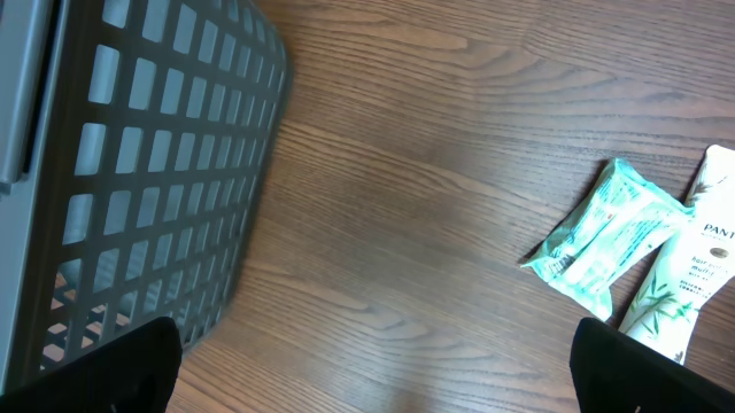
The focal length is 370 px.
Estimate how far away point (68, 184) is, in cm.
16.7
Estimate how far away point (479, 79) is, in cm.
35.0
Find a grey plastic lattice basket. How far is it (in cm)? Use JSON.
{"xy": [131, 200], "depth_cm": 21.4}
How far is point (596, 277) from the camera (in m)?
0.313
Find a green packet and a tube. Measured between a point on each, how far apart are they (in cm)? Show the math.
Green packet: at (628, 216), depth ≈ 30.5 cm
Tube: at (693, 270), depth ≈ 29.0 cm
Difference across the image ≈ 5.9 cm
Depth difference = 30.5 − 29.0 = 1.5 cm
Straight-line distance = √(difference across the image² + depth difference²) = √(5.9² + 1.5²) = 6.1 cm
